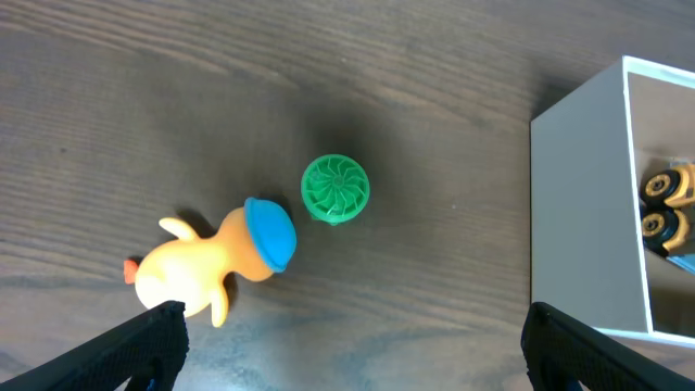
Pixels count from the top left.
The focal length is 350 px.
With pixel x growing to the right, is the gripper's x-coordinate larger or smaller than the yellow-orange duck toy at (181, 270)'s in the camera image?
Answer: larger
Would a sideways shift to the camera's left take the gripper toward or away from the blue cap at (268, 223)?
Answer: toward
Excluding the object nearer the right edge of the view, which one remains, the yellow-orange duck toy at (181, 270) or the green round toy at (333, 179)?
Answer: the yellow-orange duck toy
If objects were handed over in order from the top of the image to the bottom, which of the yellow-orange duck toy at (181, 270) or the green round toy at (333, 179) would be handed over last?
Answer: the yellow-orange duck toy
